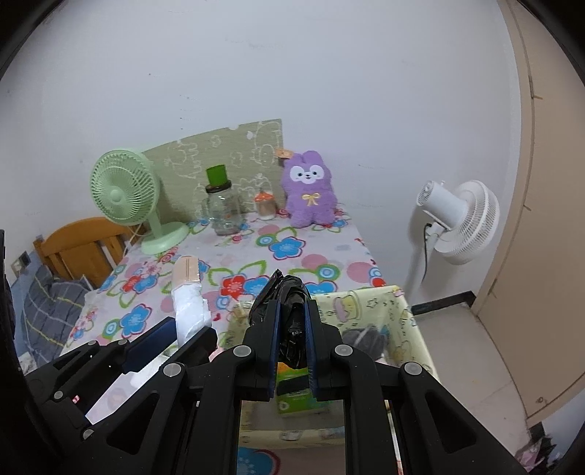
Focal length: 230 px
How far back from the lens is the white floor fan located at (x=461, y=219)? No need to be exact. Answer in a sentence.
The depth is 53 cm.

Depth to the pale yellow fabric storage box located at (x=366, y=303), please. No need to be exact. Tell me briefly.
Depth: 25 cm.

Please determine how far apart the green-and-orange pack located at (x=296, y=387) and the crumpled black plastic bag located at (x=285, y=292) are. No need to be exact. Tell me briefly.
16 cm or so.

is the crumpled black plastic bag located at (x=285, y=292) closer than 8 cm to the camera
no

Which is closer: the green-and-orange pack located at (x=296, y=387), the spot at (x=175, y=167)? Answer in a sentence.
The green-and-orange pack located at (x=296, y=387) is closest.

Could you estimate how far the spot at (x=316, y=219) is from the camera? No need to be exact. Tell me briefly.
58 cm or so.

